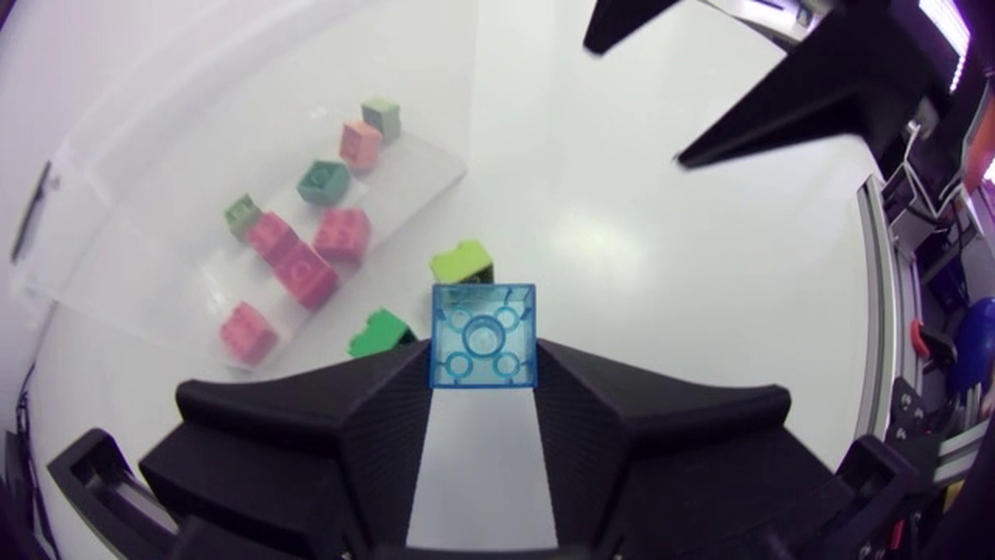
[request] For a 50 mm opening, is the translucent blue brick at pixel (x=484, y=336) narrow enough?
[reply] yes
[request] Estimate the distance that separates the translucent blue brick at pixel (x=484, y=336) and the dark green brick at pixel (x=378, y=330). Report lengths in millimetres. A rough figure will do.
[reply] 92
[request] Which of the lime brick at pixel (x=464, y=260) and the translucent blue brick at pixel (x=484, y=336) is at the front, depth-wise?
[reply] translucent blue brick
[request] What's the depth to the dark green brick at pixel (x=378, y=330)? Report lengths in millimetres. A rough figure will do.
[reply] 177
